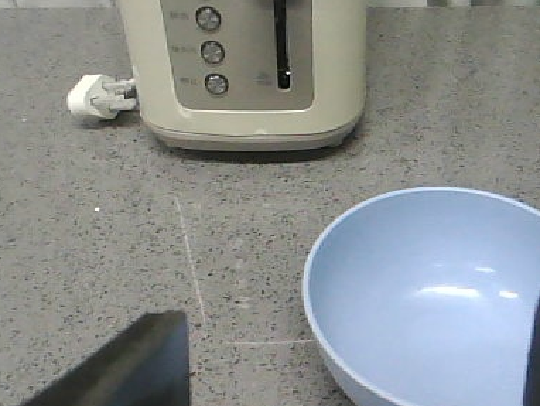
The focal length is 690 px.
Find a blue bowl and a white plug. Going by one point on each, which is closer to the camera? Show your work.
Blue bowl: at (421, 286), depth ≈ 35.8 cm
White plug: at (102, 96), depth ≈ 48.1 cm
Comparison: 35.8 < 48.1
Closer to the camera: blue bowl
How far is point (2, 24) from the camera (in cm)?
62.1
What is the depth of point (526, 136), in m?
0.490
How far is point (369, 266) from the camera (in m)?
0.349
